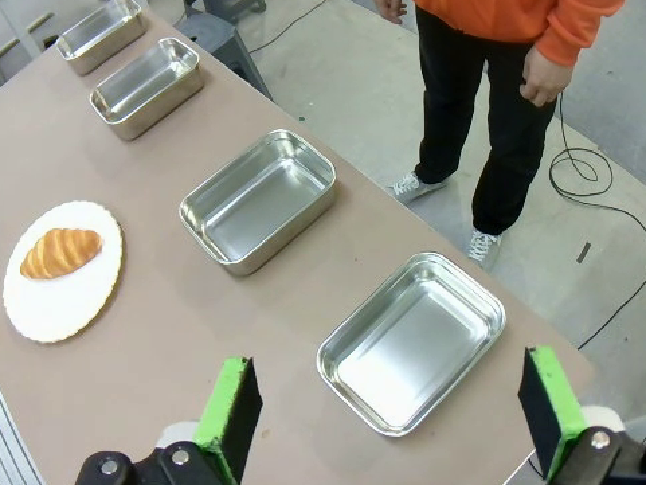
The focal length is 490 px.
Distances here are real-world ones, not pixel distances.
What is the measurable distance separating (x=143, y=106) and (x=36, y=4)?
335.8cm

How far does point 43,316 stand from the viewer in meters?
0.603

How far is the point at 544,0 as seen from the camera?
25.49 inches

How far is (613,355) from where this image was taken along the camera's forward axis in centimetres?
130.6

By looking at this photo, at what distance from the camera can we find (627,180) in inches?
62.08

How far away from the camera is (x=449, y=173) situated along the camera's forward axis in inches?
61.70

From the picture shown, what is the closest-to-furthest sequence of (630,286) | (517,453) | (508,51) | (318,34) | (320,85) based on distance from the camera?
(517,453) < (508,51) < (630,286) < (320,85) < (318,34)

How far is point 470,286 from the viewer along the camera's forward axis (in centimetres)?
49.7

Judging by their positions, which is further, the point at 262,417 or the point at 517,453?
the point at 262,417

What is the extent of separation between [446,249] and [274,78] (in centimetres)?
171.6

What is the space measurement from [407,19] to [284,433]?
7.037 feet

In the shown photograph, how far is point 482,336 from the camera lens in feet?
1.675

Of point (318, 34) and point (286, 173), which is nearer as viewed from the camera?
point (286, 173)

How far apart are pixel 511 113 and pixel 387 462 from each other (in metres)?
0.831

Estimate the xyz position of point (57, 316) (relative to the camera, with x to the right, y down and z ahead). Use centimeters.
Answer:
(-37.1, 10.3, 59.9)

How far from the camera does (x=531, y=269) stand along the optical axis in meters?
1.488

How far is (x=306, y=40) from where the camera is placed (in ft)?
7.129

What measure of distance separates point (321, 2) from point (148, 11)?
5.388 ft

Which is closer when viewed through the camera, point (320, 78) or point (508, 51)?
point (508, 51)

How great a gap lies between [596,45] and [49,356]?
7.992 ft

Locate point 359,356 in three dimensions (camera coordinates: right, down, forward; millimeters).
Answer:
(39, 128, 529)

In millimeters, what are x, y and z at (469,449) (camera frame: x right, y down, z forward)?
(152, 221, 466)

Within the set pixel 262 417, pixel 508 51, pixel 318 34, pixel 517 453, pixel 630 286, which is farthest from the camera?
pixel 318 34
